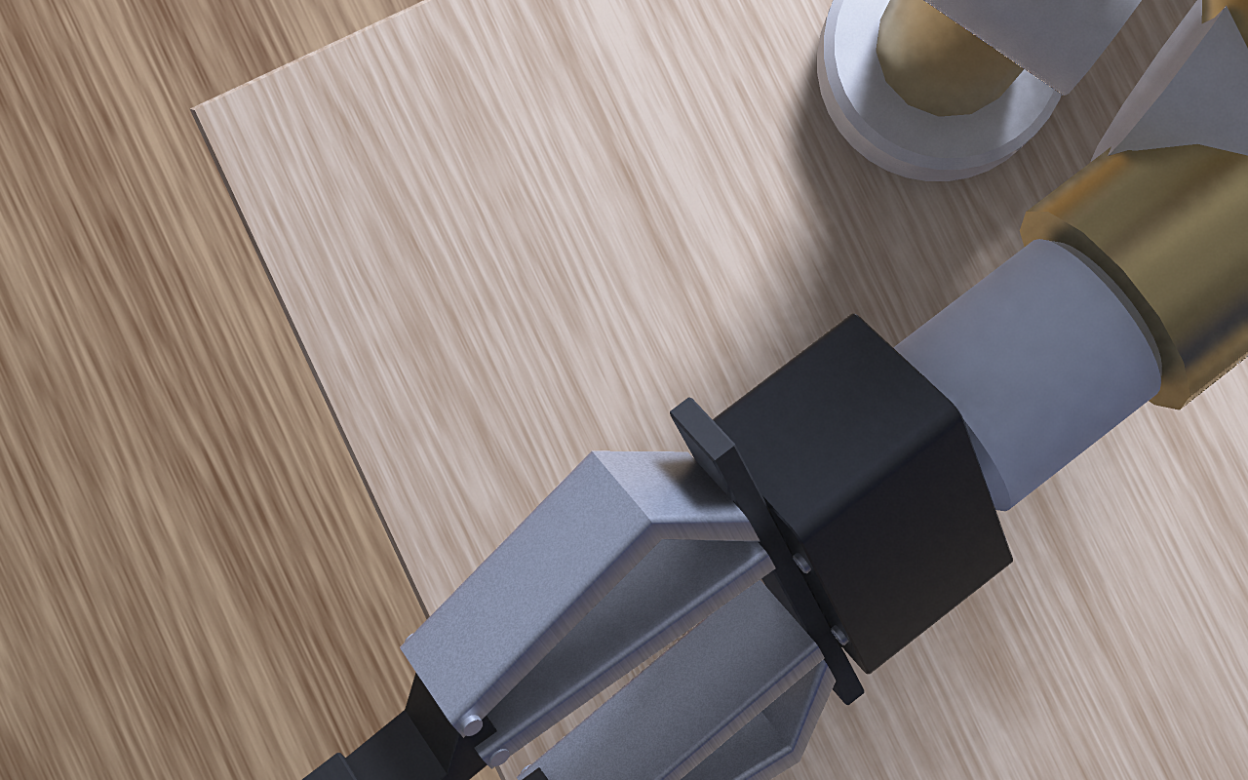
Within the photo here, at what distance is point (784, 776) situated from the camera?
32.00 inches

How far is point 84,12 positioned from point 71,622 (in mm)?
551

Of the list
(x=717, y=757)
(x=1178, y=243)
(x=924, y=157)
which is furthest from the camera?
(x=924, y=157)

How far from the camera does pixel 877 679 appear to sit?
2.677 ft

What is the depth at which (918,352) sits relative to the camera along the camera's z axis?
0.451 metres

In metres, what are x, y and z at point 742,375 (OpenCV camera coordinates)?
(0.049, -0.006, 0.825)

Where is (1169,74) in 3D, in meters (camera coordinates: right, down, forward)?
(0.126, -0.073, 0.455)

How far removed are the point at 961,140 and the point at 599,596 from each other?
43.8 cm

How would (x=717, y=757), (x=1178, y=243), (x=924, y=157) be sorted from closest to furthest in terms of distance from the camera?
(x=1178, y=243) < (x=717, y=757) < (x=924, y=157)

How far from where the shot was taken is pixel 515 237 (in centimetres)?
82.9

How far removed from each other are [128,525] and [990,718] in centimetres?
111.6

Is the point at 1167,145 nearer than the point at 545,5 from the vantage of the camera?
Yes

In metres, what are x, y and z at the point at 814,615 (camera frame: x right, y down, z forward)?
(0.045, 0.053, 0.462)

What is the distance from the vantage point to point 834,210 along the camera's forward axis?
0.830 metres

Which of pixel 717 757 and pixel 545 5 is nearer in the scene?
pixel 717 757

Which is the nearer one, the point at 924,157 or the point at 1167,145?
the point at 1167,145

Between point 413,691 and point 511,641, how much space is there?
34mm

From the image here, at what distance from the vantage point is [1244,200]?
0.442 meters

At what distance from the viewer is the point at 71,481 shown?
1763 mm

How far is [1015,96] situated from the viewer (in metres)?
0.798

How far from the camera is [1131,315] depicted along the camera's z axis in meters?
0.444

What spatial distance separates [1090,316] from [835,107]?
0.381 metres

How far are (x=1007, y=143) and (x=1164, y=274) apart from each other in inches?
14.44
